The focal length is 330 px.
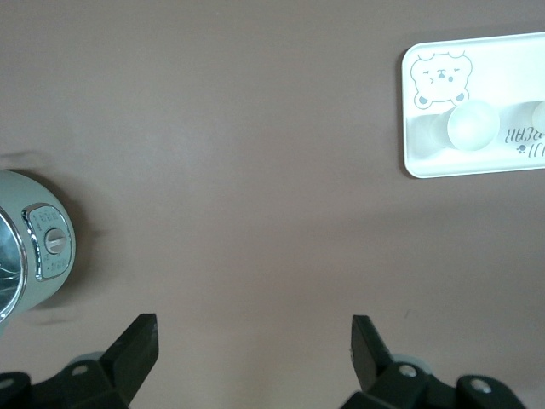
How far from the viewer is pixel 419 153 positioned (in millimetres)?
570

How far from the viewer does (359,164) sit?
0.58 meters

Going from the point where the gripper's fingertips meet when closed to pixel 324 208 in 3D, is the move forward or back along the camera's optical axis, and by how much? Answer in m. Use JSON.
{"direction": "forward", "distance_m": 0.425}

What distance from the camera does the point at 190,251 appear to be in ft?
1.98

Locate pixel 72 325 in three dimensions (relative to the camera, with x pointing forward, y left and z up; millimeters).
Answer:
(628, 388, -224)

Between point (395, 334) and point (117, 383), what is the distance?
60.9cm

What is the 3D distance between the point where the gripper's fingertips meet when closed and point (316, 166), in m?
0.44

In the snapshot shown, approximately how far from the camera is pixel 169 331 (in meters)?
0.63

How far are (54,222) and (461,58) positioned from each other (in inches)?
28.46

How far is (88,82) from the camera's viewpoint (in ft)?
1.84

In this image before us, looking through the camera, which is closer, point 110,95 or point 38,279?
point 38,279

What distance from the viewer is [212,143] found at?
57.4 centimetres

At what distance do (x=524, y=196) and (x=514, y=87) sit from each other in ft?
0.62

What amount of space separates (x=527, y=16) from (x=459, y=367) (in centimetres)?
63.1

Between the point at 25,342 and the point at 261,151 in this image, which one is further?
the point at 25,342

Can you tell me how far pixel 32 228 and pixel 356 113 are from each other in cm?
54.1

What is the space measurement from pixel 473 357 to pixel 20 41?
98.9 centimetres

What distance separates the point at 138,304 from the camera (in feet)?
2.03

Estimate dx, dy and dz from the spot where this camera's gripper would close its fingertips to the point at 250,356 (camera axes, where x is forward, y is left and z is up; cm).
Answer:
(46.9, 3.7, -22.4)

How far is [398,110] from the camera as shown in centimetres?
56.2

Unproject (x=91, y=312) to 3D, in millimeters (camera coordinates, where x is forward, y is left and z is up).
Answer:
(623, 350, -198)

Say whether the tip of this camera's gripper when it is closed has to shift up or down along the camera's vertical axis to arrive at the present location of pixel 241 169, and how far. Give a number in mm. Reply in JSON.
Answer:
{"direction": "up", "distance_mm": 129}

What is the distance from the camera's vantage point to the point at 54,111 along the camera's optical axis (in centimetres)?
56.8

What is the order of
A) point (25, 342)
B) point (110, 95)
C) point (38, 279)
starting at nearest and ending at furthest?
1. point (38, 279)
2. point (110, 95)
3. point (25, 342)

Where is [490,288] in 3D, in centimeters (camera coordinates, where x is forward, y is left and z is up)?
(60.8, -39.9, -14.9)

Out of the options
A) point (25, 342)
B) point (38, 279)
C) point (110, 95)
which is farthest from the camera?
point (25, 342)
